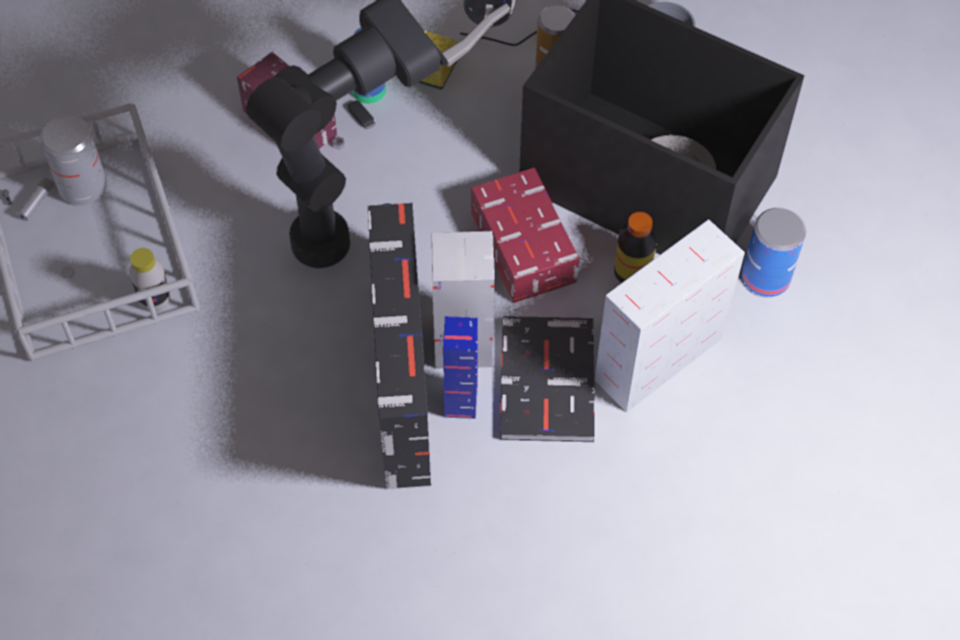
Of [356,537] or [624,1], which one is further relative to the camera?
[624,1]

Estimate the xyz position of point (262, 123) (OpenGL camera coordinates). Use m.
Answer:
(-0.256, 0.231, -1.927)

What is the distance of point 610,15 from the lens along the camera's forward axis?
7.186 ft

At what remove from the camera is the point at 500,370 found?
211.7cm

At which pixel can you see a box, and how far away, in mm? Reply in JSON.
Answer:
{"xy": [525, 235], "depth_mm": 2151}

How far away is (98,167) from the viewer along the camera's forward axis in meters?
2.211

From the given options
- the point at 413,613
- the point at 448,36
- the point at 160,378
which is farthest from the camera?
the point at 448,36

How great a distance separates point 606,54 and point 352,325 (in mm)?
518

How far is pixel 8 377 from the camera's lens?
2.109 meters

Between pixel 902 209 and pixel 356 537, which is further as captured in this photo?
pixel 902 209

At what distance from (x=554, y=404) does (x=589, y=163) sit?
1.048 feet

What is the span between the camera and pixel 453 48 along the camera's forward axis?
204.7 cm

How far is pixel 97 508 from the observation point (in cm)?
201.6

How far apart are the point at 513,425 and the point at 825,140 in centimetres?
64.0

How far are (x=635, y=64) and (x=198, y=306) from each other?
677 millimetres

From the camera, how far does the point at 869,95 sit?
235.1cm

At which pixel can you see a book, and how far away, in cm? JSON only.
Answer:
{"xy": [547, 379], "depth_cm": 209.3}

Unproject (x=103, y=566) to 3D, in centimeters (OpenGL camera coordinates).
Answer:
(-45.4, -29.7, -197.7)

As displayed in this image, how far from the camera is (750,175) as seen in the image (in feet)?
6.782
